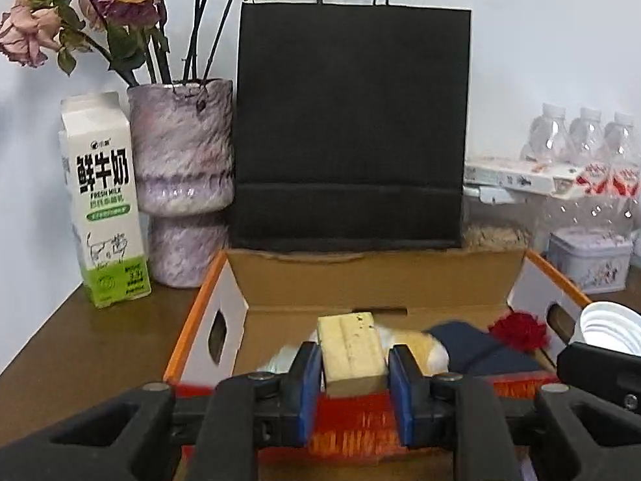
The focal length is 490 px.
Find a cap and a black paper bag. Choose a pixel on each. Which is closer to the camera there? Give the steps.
Cap: at (621, 333), depth ≈ 16.5 cm
Black paper bag: at (352, 128), depth ≈ 52.3 cm
Depths: 16.5 < 52.3
Closer to the camera: cap
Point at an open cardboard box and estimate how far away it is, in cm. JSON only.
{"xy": [377, 279], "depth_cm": 51.0}
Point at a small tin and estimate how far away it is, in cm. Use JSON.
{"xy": [588, 257], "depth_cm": 55.9}
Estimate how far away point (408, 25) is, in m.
0.488
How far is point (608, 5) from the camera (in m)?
0.595
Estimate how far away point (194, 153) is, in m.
0.506
